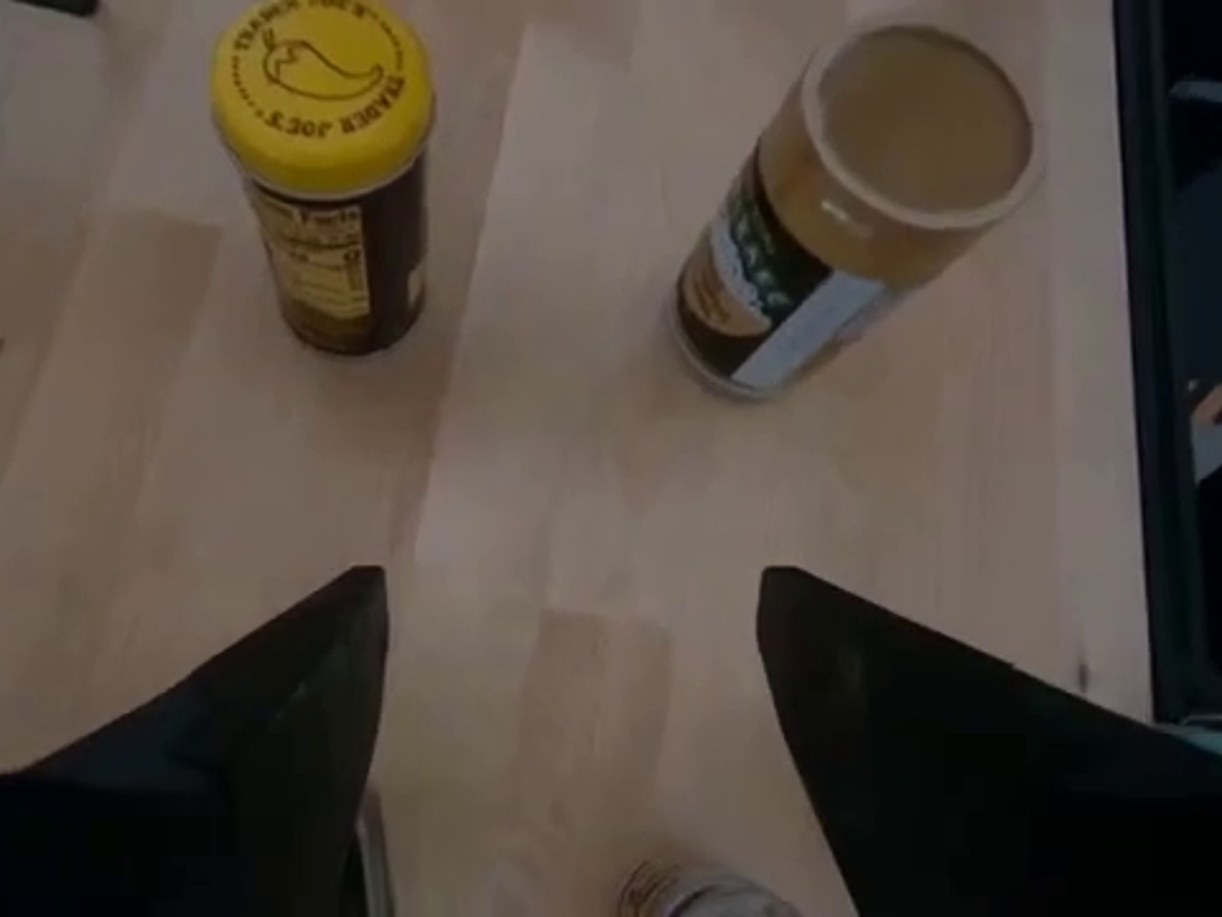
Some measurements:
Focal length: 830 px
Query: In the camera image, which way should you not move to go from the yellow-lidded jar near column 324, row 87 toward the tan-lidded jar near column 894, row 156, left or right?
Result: left
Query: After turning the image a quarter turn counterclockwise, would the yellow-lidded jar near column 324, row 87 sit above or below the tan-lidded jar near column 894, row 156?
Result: below
